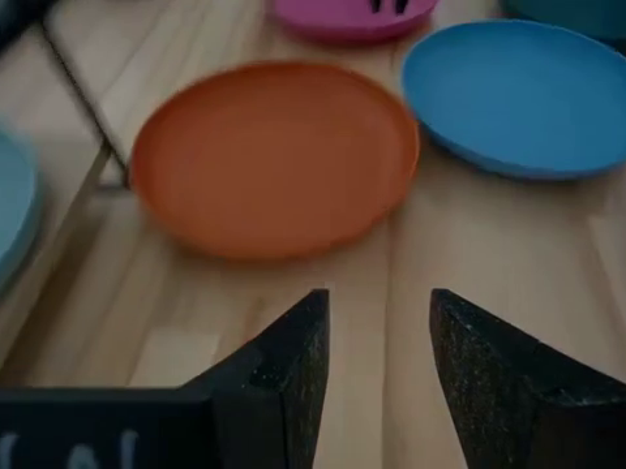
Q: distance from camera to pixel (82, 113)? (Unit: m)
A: 0.384 metres
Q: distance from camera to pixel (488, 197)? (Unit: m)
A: 0.295 metres
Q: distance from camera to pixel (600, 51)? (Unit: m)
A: 0.345 metres
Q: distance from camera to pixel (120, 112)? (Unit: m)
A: 0.381 metres
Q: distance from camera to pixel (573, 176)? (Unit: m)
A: 0.270 metres
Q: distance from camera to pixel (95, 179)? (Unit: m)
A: 0.278 metres
